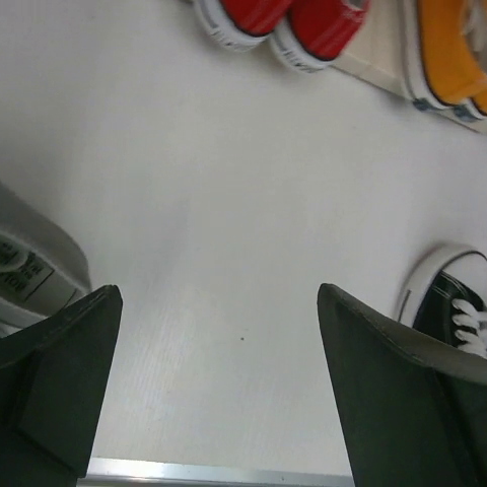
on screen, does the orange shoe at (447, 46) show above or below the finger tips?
The orange shoe at (447, 46) appears above the finger tips in the picture.
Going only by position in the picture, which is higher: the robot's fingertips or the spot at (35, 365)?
In the picture, the robot's fingertips appear higher than the spot at (35, 365).
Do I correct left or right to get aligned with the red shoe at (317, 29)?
My answer: right.
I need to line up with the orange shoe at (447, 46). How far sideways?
From here, 210 mm to the right.
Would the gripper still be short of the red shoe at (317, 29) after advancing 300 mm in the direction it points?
No
